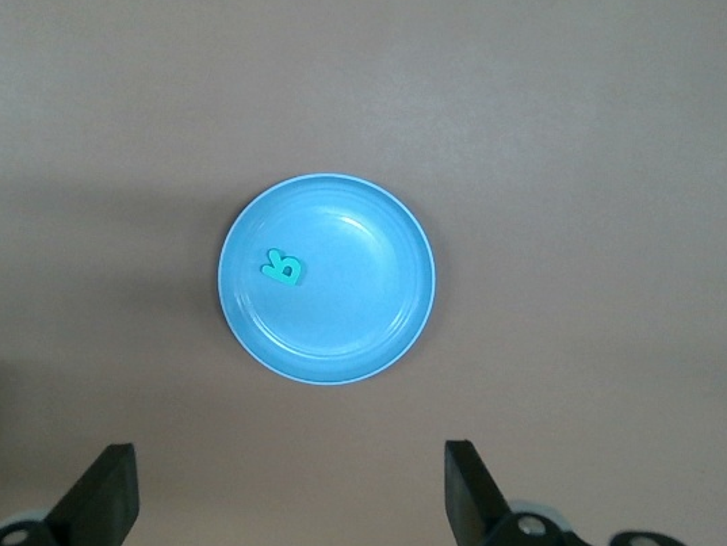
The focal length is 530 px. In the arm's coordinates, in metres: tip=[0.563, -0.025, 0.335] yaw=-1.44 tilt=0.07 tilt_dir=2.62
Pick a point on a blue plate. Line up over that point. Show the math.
Blue plate: pixel (328, 266)
Where the gripper would land: (326, 261)
Error right in the picture ≈ 0.001 m
Error up in the picture ≈ -0.004 m
Picture right, in the arm's axes = (cos(yaw), sin(yaw)) = (cos(-1.44), sin(-1.44)) = (0.130, -0.991)
Picture up, in the arm's axes = (-sin(yaw), cos(yaw)) = (0.991, 0.130)
Move = error right × picture right + error up × picture up = 0.001 × (0.130, -0.991) + (-0.004) × (0.991, 0.130) = (-0.004, -0.002) m
Goal = tip + move = (0.563, -0.025) + (-0.004, -0.002) = (0.559, -0.027) m
Length of the move = √((-0.004)² + (-0.002)²) = 0.004 m
Lined up already (within 0.02 m)? 0.004 < 0.02, so yes
